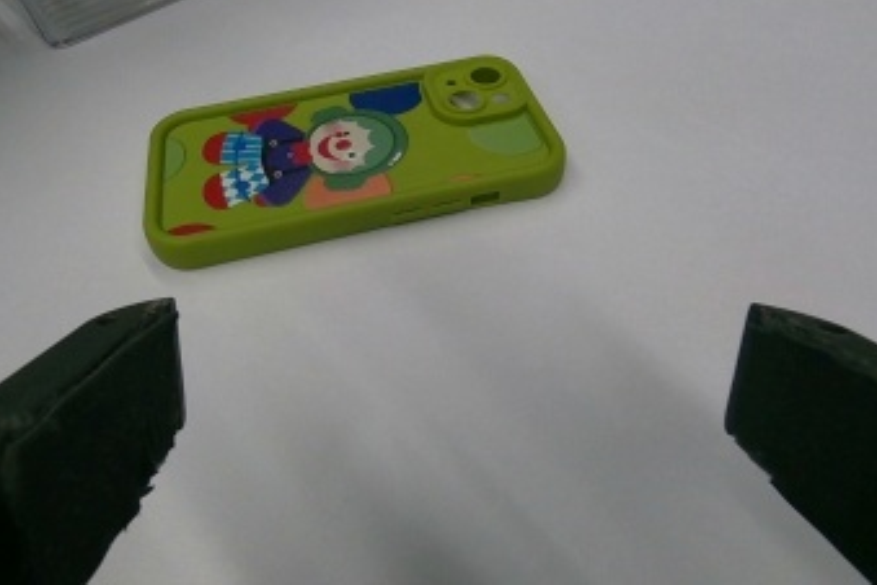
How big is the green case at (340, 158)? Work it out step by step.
Actual span ≈ 14.9 cm
Endpoints: (146, 197), (547, 117)
Span in pixels = √((547 − 146)² + (197 − 117)²) = 409 px
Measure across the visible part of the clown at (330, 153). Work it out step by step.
Actual span ≈ 6.5 cm
Endpoints: (229, 167), (404, 144)
Span in pixels = √((404 − 229)² + (167 − 144)²) = 177 px
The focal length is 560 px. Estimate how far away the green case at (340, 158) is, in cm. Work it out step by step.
Depth = focal length × actual span / span in pixels = 560 × 14.9 / 409 = 20.4 cm
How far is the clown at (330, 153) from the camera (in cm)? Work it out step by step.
Depth = focal length × actual span / span in pixels = 560 × 6.5 / 177 = 20.6 cm
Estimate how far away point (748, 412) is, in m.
0.09
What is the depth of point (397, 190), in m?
0.20
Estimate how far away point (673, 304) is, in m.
0.17
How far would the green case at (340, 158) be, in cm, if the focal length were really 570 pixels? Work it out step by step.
Depth = focal length × actual span / span in pixels = 570 × 14.9 / 409 = 20.8 cm
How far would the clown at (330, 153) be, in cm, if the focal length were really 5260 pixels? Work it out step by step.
Depth = focal length × actual span / span in pixels = 5260 × 6.5 / 177 = 193.2 cm
